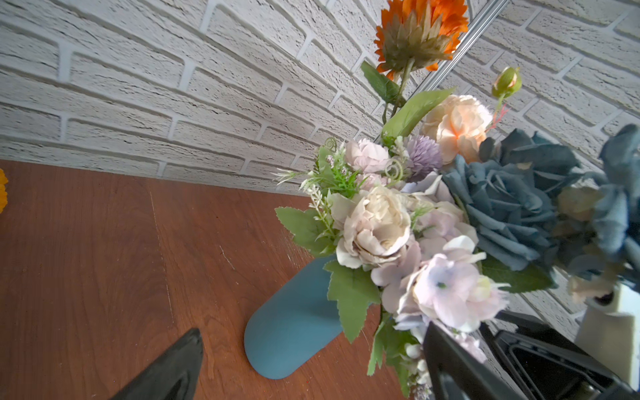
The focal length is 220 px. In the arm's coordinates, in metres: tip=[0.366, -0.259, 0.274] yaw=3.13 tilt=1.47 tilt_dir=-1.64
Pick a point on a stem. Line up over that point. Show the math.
Stem: at (410, 63)
Spot straight below the gripper: below the image
Gap right in the image ≈ 0.018 m
Gap up in the image ≈ 0.157 m
Image right, in the arm's axes = (cos(yaw), sin(yaw)) = (cos(3.13), sin(3.13)) = (-1.000, 0.012)
Image up, in the arm's axes = (-sin(yaw), cos(yaw)) = (-0.012, -1.000)
Move = gap right * image right + gap up * image up = 0.018 * (-1.000, 0.012) + 0.157 * (-0.012, -1.000) = (-0.020, -0.157) m
Goal = tip + move = (0.366, -0.259) + (-0.020, -0.157) = (0.346, -0.416) m
Distance to move = sqrt((-0.020)^2 + (-0.157)^2) = 0.158 m
Lined up to begin with (within 0.02 m)? 0.158 >= 0.02, so no
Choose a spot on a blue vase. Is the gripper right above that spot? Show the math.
Blue vase: at (294, 325)
Spot straight below the gripper: below the image
Gap right in the image ≈ 0.068 m
Gap up in the image ≈ 0.098 m
Image right, in the arm's axes = (cos(yaw), sin(yaw)) = (cos(3.13), sin(3.13)) = (-1.000, 0.012)
Image up, in the arm's axes = (-sin(yaw), cos(yaw)) = (-0.012, -1.000)
Move = gap right * image right + gap up * image up = 0.068 * (-1.000, 0.012) + 0.098 * (-0.012, -1.000) = (-0.069, -0.097) m
Goal = tip + move = (0.366, -0.259) + (-0.069, -0.097) = (0.297, -0.356) m
Distance to move = sqrt((-0.069)^2 + (-0.097)^2) = 0.119 m
Lined up (within 0.02 m)? 0.119 >= 0.02, so no
